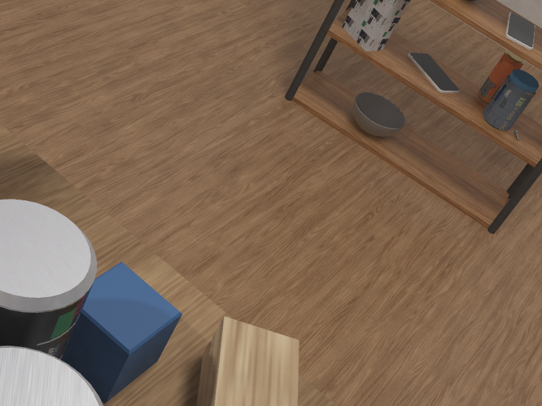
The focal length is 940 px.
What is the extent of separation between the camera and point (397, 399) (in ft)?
5.820

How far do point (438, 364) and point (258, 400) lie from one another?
4.715ft

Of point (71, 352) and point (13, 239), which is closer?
point (13, 239)

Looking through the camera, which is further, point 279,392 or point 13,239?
point 279,392

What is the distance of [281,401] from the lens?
521mm

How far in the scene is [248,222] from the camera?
6.484ft

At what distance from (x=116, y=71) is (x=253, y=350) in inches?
67.86

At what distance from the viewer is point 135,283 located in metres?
0.527

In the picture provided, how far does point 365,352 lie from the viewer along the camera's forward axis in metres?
1.832

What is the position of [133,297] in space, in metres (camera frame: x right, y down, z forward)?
(-0.076, 0.052, 0.519)

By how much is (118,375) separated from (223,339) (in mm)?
67

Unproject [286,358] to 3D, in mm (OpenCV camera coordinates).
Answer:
(9, 91, 546)

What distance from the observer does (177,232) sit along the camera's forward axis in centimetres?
186.6

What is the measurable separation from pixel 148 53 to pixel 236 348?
183.2 centimetres

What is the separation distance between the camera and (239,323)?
0.552 metres

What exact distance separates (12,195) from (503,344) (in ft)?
5.234

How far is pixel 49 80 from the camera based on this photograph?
2.056 metres

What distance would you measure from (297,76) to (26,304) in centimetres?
200.0

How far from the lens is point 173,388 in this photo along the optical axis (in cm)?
54.5

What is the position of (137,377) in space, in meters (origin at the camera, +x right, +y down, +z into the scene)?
(-0.076, 0.100, 0.538)
